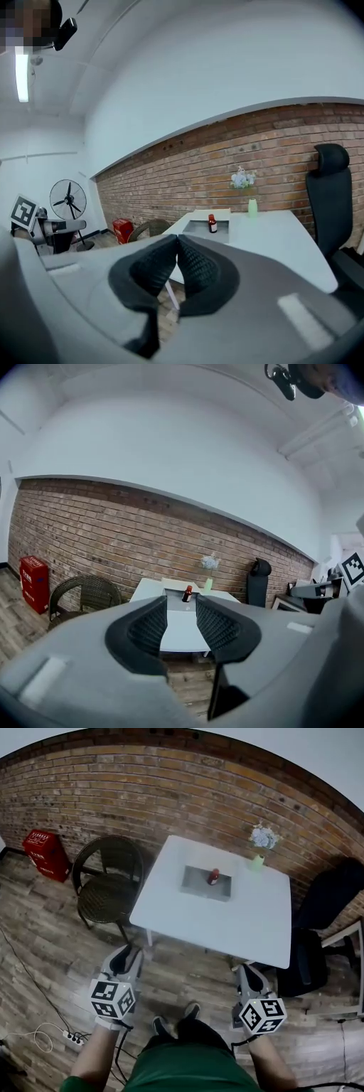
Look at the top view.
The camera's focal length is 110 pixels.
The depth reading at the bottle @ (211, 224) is 55.1 centimetres.
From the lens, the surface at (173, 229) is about 69.2 centimetres away.
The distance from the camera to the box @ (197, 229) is 62.5 centimetres.
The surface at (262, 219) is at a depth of 57.2 centimetres.
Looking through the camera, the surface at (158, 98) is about 76.8 centimetres away.
